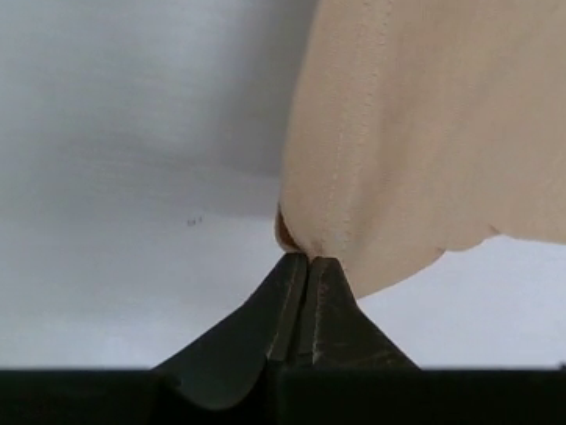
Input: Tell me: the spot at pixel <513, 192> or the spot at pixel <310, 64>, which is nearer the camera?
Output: The spot at pixel <310, 64>.
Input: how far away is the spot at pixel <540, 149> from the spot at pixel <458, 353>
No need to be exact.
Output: 0.11 meters.
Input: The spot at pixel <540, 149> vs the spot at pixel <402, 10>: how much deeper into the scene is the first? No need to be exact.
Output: 0.04 meters.
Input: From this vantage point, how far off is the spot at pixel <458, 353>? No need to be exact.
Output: 0.28 meters.
